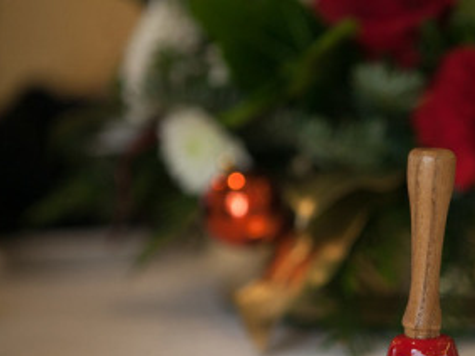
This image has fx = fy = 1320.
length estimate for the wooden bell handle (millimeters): 69
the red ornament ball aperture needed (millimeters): 38
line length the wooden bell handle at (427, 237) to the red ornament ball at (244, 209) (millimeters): 207
